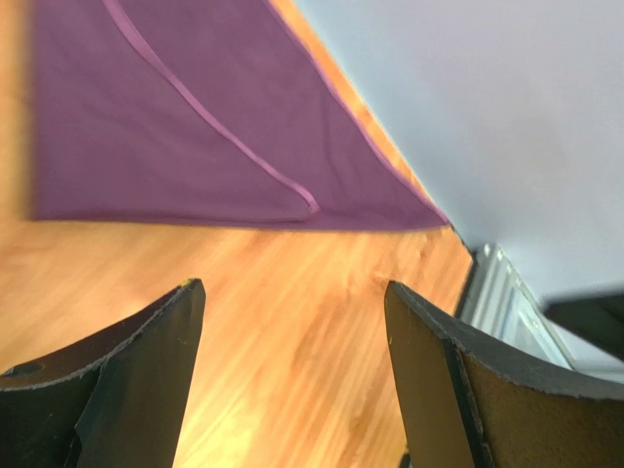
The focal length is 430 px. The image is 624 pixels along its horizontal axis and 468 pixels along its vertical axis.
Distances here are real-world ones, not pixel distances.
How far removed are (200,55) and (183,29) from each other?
0.025 metres

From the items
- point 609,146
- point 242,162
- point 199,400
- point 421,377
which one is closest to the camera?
point 421,377

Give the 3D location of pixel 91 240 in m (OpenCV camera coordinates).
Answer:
(-0.146, 0.004, 0.274)

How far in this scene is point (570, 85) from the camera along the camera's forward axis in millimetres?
466

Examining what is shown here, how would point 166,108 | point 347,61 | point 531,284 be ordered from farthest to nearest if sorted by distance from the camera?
point 531,284, point 347,61, point 166,108

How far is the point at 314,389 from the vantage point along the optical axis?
36.8 centimetres

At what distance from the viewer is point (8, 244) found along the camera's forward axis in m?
0.243

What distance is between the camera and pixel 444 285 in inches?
20.94

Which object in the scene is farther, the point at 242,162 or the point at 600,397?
the point at 242,162

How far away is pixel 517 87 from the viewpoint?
490 millimetres

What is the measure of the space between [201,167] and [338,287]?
17.2cm

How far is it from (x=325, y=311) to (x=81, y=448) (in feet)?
1.106

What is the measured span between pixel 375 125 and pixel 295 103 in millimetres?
122

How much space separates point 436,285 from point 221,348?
29.7 centimetres

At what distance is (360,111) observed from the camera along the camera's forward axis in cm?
49.6

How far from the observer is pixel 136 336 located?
0.091 meters

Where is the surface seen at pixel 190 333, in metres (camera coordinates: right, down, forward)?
(-0.037, 0.031, 0.129)

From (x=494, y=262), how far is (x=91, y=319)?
54.4 centimetres

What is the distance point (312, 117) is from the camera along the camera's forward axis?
43.8cm

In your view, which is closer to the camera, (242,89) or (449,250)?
(242,89)

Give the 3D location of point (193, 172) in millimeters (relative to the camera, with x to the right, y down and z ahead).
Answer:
(-94, -48, 334)

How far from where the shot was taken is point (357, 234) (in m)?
0.447

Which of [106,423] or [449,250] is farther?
[449,250]
